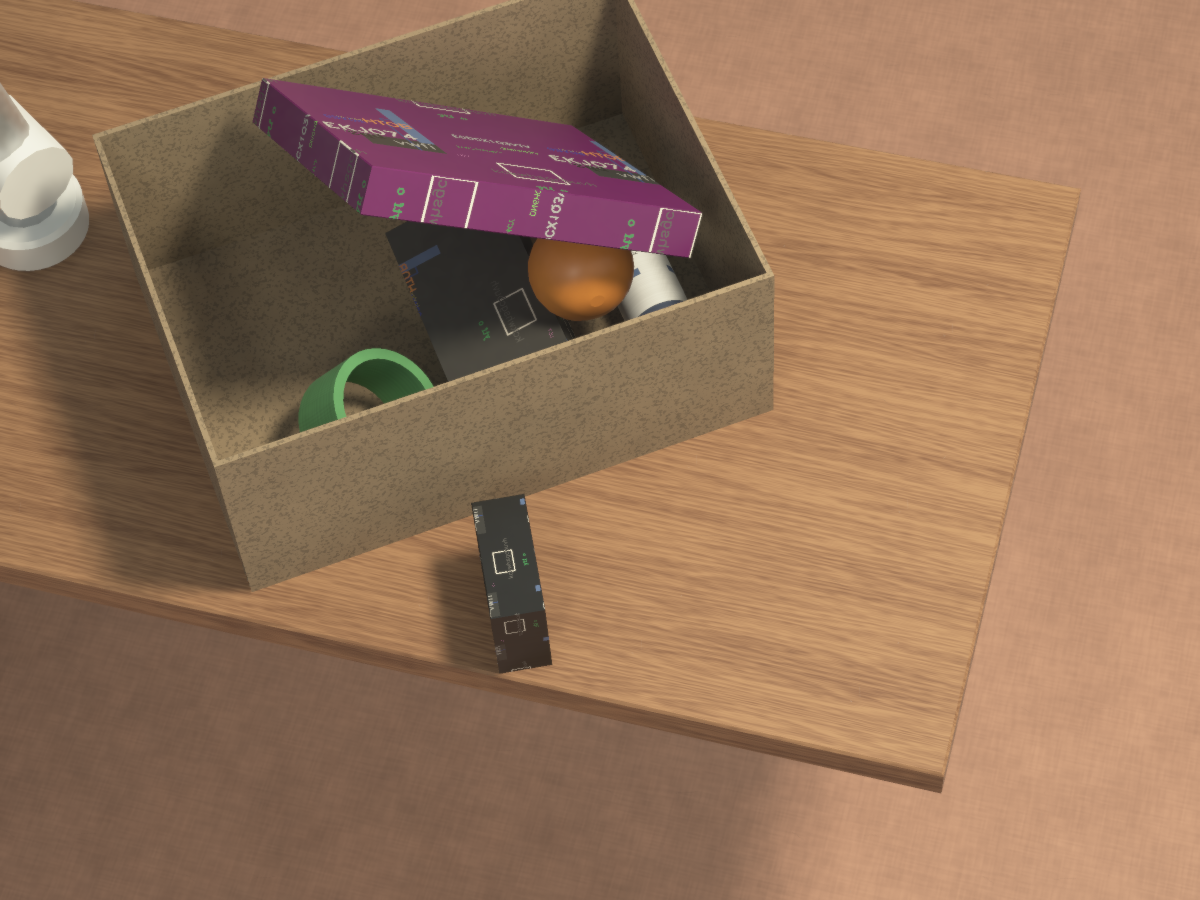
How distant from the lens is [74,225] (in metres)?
2.24

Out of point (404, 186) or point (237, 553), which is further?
point (237, 553)

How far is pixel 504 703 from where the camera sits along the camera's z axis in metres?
2.87

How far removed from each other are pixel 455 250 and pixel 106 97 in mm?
367

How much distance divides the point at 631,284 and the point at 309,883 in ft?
2.84

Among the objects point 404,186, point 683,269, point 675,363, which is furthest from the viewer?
point 683,269

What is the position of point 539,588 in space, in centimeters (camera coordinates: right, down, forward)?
(-4.1, 9.3, 199.2)

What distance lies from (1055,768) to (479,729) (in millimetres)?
552

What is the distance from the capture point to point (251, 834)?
9.212 ft

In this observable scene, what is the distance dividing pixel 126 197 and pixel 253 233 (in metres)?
0.12

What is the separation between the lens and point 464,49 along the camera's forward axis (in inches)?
85.41

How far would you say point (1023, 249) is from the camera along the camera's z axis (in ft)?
7.28

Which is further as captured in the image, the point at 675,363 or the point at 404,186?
the point at 675,363

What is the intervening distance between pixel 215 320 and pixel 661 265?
33.9cm

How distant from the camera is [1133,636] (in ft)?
9.44

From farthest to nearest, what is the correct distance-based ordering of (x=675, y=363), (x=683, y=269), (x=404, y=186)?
1. (x=683, y=269)
2. (x=675, y=363)
3. (x=404, y=186)

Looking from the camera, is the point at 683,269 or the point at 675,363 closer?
the point at 675,363

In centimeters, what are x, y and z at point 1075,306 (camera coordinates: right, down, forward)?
(49.6, -15.0, 308.2)

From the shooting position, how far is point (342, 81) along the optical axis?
214.8 centimetres

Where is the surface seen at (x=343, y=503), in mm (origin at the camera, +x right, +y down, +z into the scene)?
(-177, 37, 2044)

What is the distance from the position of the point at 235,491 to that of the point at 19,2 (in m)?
0.61

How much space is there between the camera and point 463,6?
333.5 centimetres

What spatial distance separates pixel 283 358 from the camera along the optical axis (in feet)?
7.20
